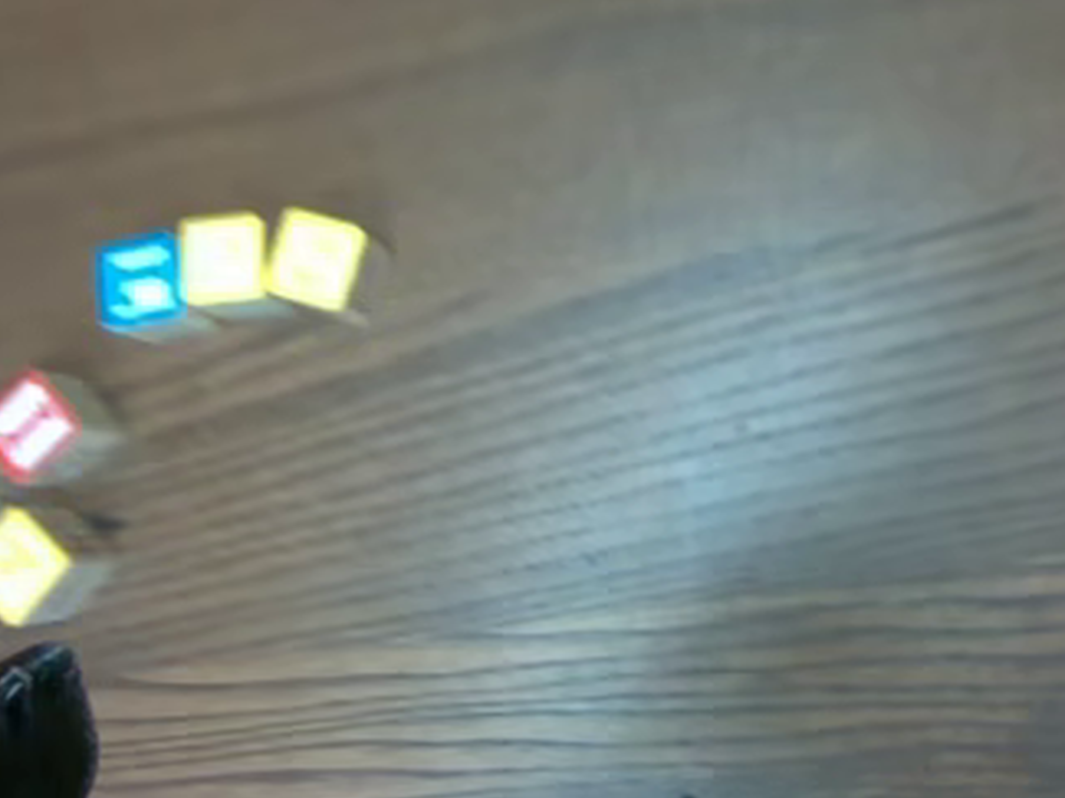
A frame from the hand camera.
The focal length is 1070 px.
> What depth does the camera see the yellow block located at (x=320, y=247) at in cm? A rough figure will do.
It's 37 centimetres away.
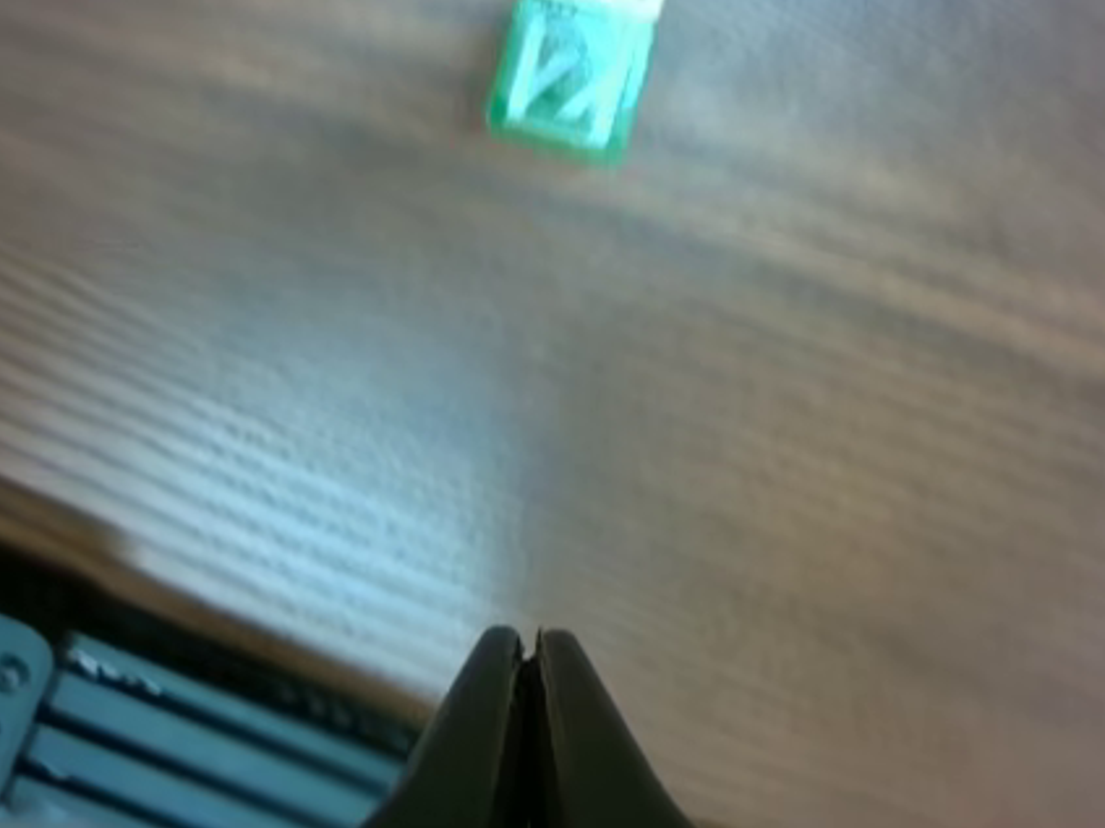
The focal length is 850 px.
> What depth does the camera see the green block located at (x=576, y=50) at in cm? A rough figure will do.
It's 17 centimetres away.
